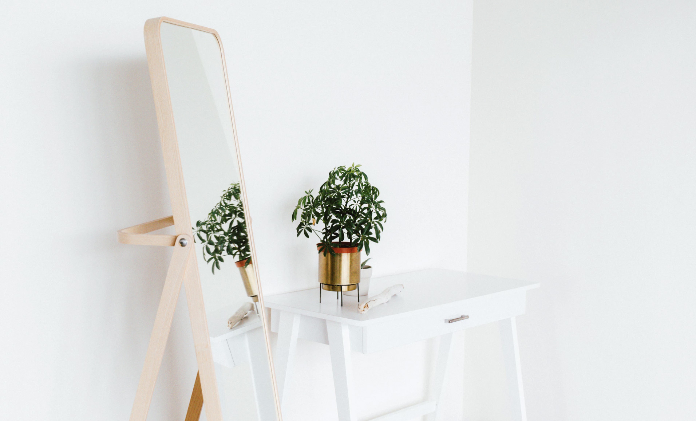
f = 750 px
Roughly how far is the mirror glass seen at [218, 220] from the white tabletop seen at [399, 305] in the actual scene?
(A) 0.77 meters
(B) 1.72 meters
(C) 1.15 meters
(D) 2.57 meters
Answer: (A)
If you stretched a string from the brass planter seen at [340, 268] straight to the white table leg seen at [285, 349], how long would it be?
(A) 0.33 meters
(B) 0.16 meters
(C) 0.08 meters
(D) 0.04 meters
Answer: (A)
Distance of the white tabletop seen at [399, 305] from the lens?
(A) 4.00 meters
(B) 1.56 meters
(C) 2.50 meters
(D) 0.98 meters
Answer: (C)
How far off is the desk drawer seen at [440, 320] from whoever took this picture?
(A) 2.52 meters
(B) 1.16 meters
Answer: (A)
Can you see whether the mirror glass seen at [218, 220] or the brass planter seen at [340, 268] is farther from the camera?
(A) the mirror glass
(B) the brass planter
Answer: (B)
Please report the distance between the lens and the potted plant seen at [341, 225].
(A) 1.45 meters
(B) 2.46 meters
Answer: (B)
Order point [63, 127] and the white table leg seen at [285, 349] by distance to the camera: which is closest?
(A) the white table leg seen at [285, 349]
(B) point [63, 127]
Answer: (B)
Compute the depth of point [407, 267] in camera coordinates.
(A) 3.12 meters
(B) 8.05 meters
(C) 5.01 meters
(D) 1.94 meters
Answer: (A)
